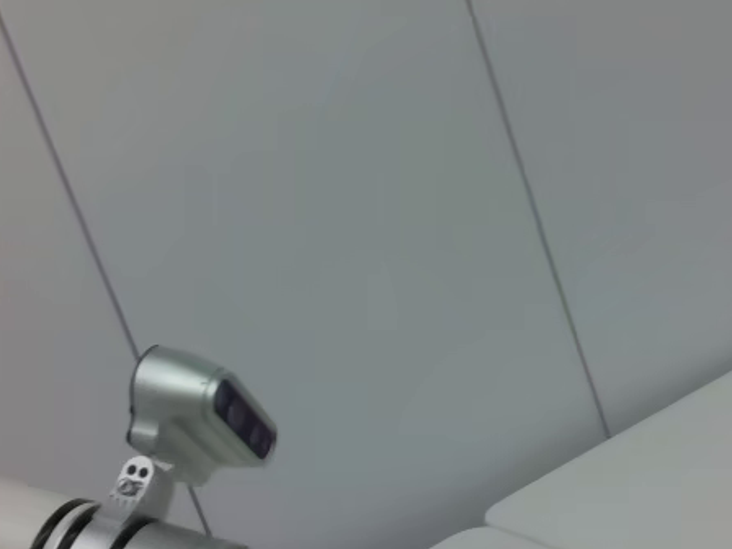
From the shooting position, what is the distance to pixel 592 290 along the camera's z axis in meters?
0.960

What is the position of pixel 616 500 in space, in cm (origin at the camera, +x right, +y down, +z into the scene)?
(20.2, 18.3, 79.4)

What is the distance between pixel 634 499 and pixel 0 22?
0.613m

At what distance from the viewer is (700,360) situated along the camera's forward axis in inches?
39.71

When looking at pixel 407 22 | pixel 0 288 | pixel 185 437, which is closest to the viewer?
pixel 185 437

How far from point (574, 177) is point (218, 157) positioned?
1.134 ft

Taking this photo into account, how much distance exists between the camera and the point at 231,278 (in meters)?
0.831

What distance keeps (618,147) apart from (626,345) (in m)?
0.194

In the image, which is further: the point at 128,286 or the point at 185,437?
the point at 128,286

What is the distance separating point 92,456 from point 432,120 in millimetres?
411

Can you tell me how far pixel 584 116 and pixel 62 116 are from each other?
477mm

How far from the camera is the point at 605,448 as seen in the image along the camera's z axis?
0.914 m

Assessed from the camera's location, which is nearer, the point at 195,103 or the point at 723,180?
the point at 195,103

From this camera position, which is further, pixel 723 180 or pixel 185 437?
pixel 723 180

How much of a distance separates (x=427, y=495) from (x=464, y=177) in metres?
0.294

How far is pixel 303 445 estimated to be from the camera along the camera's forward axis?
85.5 cm

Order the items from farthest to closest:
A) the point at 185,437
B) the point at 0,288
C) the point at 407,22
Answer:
1. the point at 407,22
2. the point at 0,288
3. the point at 185,437

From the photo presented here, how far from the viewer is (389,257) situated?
2.897 feet

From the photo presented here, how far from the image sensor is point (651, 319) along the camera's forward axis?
98.6 cm

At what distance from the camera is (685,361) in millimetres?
1002

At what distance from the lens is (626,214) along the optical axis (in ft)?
3.192

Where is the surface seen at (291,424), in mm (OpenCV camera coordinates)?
(-64, 129, 851)

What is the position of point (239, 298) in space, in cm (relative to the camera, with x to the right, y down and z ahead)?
(-10.7, 2.0, 83.3)
